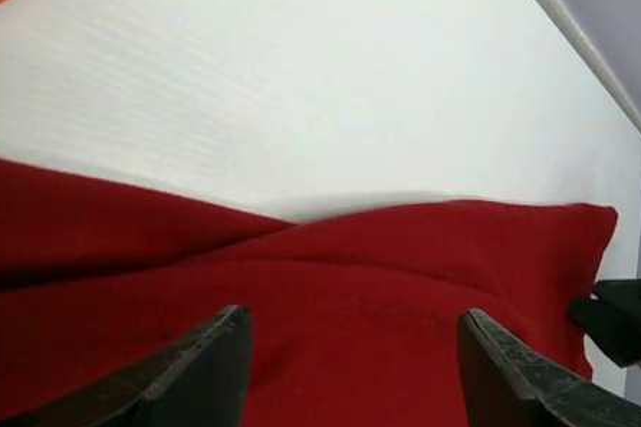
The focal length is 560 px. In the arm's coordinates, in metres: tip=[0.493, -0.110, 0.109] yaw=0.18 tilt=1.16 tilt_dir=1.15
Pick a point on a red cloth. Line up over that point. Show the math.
Red cloth: at (55, 279)
Where the gripper would land: (178, 297)
Offset right in the picture ≈ -0.040 m
Offset up in the picture ≈ 0.008 m
Picture right, in the arm's axes = (cos(yaw), sin(yaw)) = (cos(0.18), sin(0.18)) = (0.984, 0.179)
Picture up, in the arm's axes = (-sin(yaw), cos(yaw)) = (-0.179, 0.984)
Move = offset right · picture right + offset up · picture up = -0.040 · (0.984, 0.179) + 0.008 · (-0.179, 0.984) = (-0.041, 0.001) m
Target = tip + move = (0.493, -0.110) + (-0.041, 0.001) = (0.452, -0.109) m
Length of the move = √((-0.041)² + 0.001²) = 0.041 m
Lined up before the move (within 0.02 m)? 0.041 ≥ 0.02, so no
